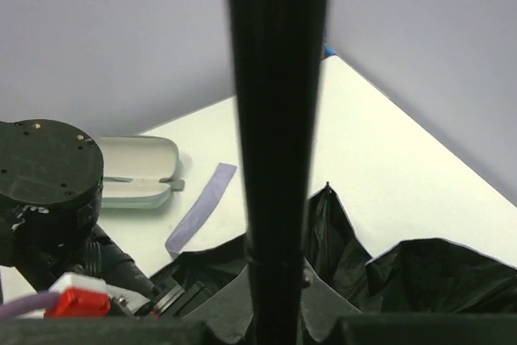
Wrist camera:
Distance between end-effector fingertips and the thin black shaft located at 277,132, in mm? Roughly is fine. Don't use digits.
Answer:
One hundred four millimetres.
